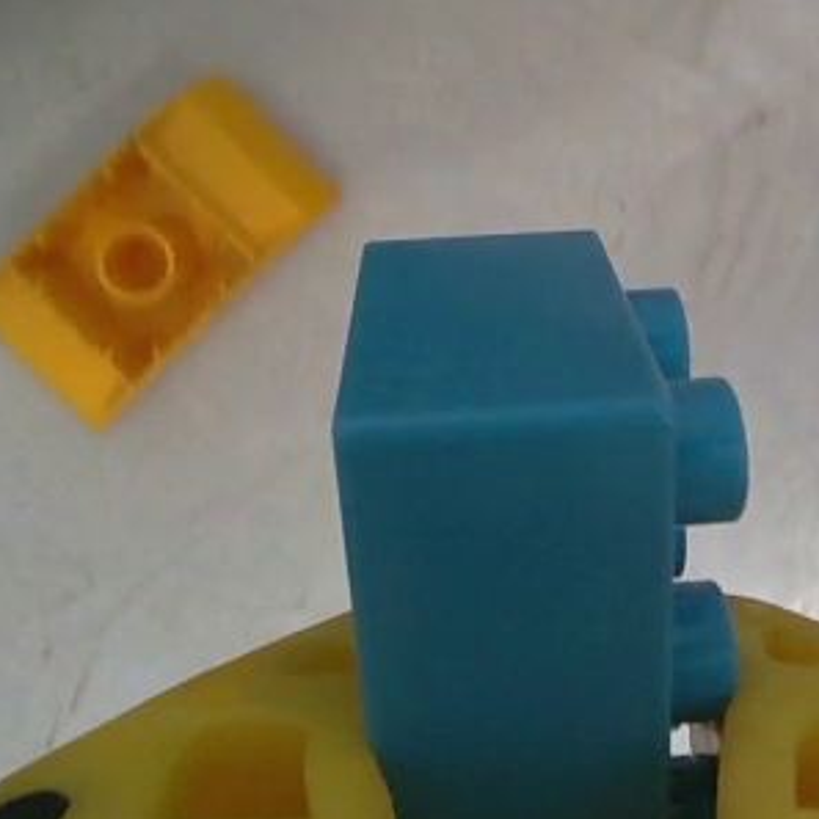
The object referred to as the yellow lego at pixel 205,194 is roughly 6 cm long.
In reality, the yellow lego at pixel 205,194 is 3 cm wide.
